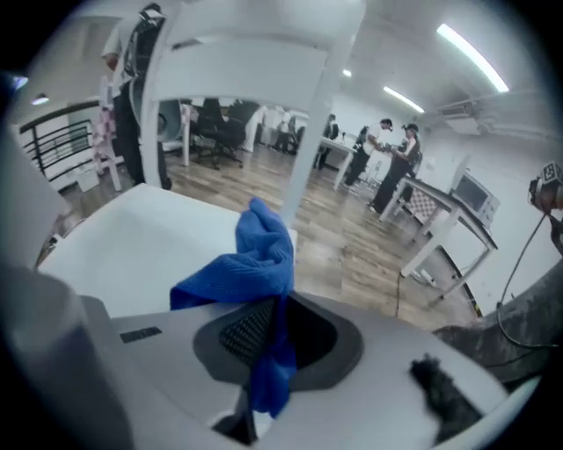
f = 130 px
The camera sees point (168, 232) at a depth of 16.4 cm.
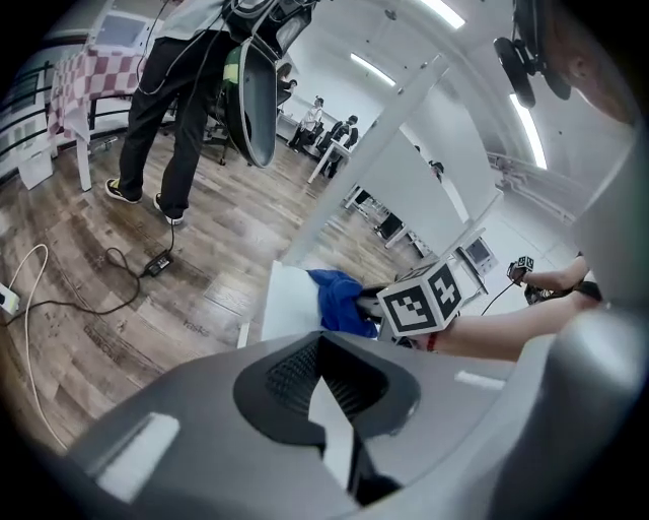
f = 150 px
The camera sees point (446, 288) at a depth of 14.4 cm.
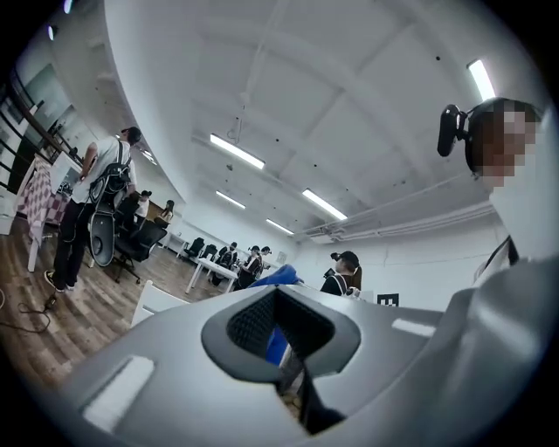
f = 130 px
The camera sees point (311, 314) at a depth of 6.8 cm.
